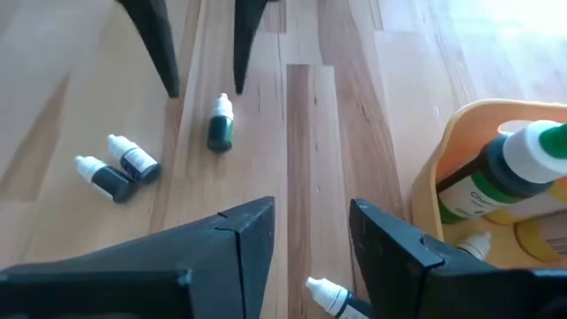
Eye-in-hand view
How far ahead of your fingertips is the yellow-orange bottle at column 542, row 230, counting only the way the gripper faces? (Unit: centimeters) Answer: 6.7 centimeters
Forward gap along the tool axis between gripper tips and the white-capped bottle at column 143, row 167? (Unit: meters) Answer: 0.093 meters
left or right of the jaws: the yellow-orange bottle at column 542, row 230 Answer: right
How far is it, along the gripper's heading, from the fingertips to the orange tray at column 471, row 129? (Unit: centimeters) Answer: 8.0 centimeters
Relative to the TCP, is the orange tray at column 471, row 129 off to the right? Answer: yes
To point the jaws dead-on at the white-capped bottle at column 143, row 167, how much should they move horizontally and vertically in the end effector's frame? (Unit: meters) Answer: 0.113 meters left, 0.020 meters down
